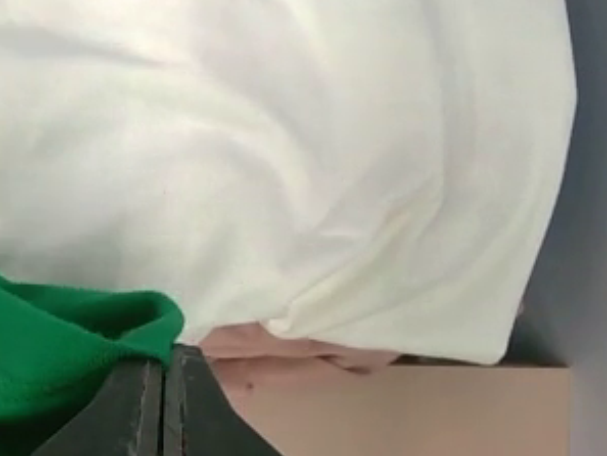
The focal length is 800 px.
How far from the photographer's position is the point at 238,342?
292 mm

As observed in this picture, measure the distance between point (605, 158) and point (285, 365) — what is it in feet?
0.489

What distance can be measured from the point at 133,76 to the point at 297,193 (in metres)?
0.062

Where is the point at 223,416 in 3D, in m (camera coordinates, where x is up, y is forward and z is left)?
(-0.025, 0.104, 0.011)

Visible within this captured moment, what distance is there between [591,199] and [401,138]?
0.370ft

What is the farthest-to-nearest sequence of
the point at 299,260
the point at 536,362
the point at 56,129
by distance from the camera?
the point at 536,362 > the point at 299,260 > the point at 56,129

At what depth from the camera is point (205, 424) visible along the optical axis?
3.90 inches

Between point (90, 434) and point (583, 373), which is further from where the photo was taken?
point (583, 373)

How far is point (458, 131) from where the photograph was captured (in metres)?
0.276

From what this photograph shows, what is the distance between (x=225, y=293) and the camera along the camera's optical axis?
9.85 inches

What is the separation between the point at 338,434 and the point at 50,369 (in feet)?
0.655

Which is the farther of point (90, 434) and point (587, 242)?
point (587, 242)

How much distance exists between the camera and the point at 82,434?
0.094 metres

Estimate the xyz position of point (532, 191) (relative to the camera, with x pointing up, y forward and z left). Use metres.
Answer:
(0.012, 0.280, -0.075)

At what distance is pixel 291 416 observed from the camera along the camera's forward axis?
327 mm

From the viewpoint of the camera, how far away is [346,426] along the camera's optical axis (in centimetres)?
33.0

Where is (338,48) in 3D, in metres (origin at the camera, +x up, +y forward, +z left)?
(0.058, 0.265, -0.010)

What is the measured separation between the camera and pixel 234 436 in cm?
9.6

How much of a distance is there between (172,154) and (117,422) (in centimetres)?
15.5

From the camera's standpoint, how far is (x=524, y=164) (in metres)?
0.279

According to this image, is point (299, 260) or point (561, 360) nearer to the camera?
point (299, 260)

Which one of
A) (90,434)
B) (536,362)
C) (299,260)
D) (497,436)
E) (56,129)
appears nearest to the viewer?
(90,434)

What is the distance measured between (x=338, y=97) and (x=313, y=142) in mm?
17
